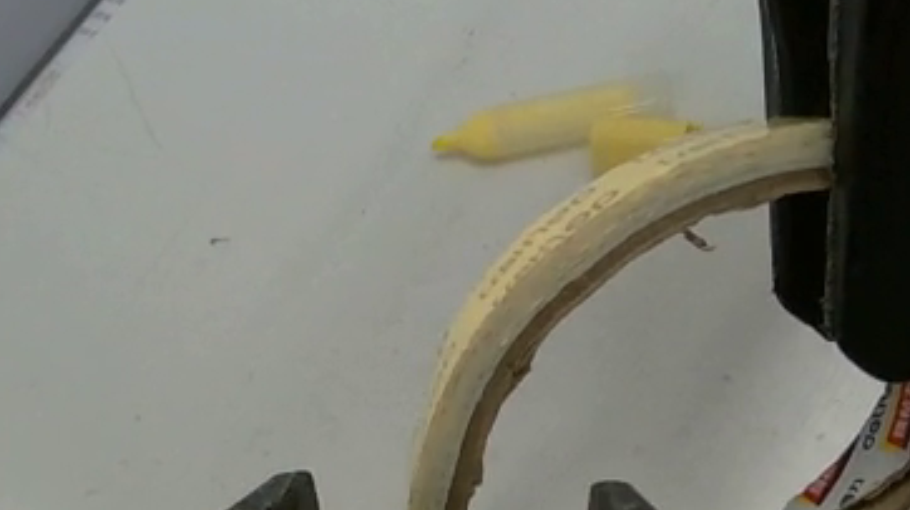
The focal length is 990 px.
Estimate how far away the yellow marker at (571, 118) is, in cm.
41.9
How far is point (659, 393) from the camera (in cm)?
36.0
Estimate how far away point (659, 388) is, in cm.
36.1
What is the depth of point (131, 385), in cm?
43.8
